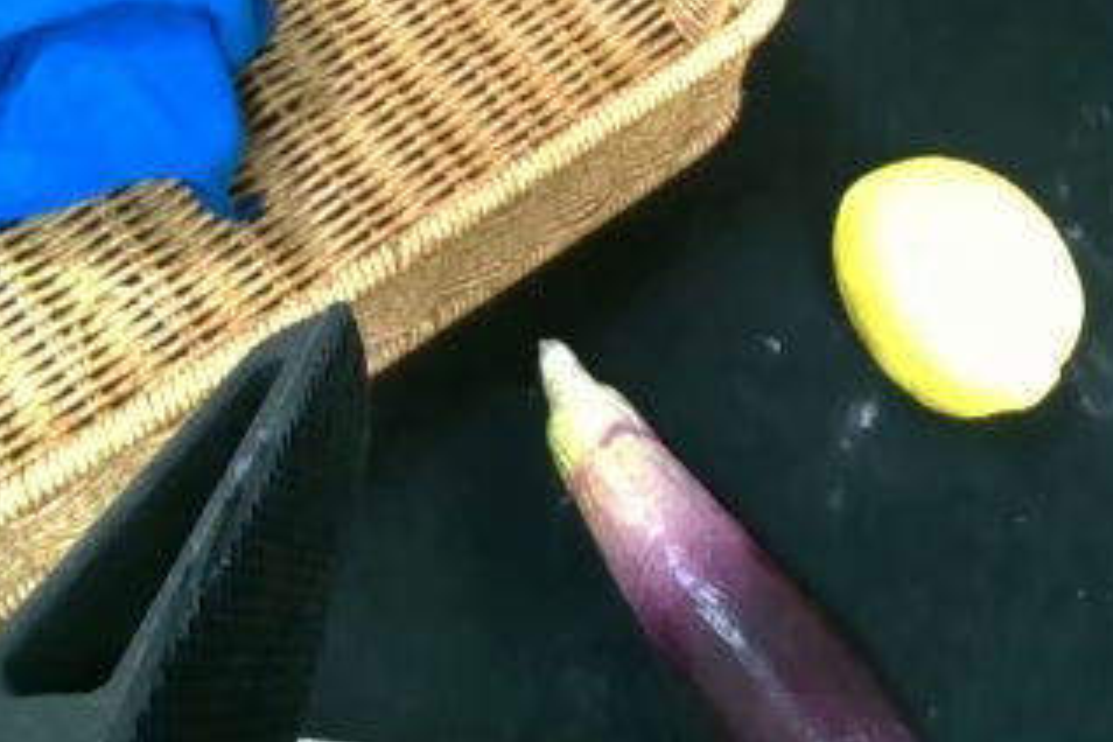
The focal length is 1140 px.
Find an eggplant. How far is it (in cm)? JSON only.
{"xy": [740, 631], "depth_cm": 29.2}
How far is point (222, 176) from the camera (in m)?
0.30
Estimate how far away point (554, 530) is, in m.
0.33
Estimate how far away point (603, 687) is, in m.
0.32
